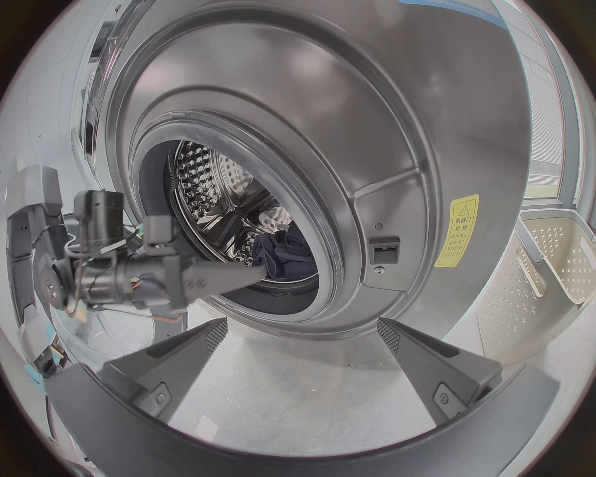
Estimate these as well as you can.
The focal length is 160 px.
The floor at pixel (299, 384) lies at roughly 0.38 meters from the camera.
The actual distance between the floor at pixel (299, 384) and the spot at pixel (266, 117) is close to 0.60 meters.
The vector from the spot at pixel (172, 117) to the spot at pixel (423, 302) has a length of 0.26 meters.
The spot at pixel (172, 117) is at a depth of 0.08 meters.
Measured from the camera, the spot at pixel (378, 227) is 0.10 meters away.
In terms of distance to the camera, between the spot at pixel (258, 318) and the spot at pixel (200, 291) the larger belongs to the spot at pixel (258, 318).
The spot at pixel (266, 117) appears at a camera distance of 0.08 meters.
